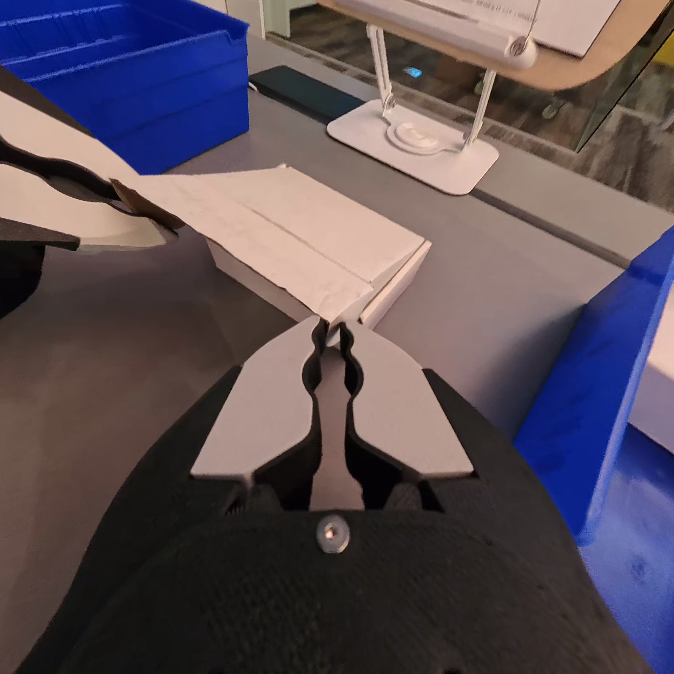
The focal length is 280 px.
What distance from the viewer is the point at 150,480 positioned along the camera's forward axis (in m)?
0.063

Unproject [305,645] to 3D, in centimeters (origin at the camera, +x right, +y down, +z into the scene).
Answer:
(-0.4, 4.2, 3.9)

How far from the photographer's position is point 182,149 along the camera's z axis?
32.4 cm

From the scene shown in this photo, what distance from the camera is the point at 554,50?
9.29 inches

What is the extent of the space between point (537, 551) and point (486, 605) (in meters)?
0.017

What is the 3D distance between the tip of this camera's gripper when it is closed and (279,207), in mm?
102

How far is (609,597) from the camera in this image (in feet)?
0.549

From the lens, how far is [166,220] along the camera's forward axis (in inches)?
7.30

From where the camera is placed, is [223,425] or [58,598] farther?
[58,598]

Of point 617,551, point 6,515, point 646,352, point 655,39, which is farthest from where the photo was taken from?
point 655,39

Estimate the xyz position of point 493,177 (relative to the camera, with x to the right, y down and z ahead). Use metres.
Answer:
(0.218, -0.223, 0.395)

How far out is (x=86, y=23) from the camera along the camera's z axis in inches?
13.38

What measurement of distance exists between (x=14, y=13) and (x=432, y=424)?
56.1cm

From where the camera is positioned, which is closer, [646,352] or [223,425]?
[223,425]

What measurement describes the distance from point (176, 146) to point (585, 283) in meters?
0.475

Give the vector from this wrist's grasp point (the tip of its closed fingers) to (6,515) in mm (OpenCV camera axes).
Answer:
(-185, 107, 14)

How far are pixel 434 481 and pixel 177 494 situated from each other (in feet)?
0.182

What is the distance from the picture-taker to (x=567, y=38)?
0.227 metres

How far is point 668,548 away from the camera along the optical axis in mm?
183

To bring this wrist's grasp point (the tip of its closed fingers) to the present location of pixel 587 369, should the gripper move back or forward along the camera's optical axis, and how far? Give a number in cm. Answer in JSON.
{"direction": "forward", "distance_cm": 3.2}

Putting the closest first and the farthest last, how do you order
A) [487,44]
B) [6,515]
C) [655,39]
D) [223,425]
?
[223,425] < [6,515] < [487,44] < [655,39]

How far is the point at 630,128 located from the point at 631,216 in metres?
3.308

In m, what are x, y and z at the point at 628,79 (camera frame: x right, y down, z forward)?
(2.339, -2.071, 2.272)

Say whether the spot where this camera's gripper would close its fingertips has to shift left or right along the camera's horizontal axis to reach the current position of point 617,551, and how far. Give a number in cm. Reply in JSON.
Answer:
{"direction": "right", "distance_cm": 17.9}

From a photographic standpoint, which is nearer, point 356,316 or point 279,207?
point 356,316

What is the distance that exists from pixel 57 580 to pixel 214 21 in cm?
51.0

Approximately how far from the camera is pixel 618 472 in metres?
0.204
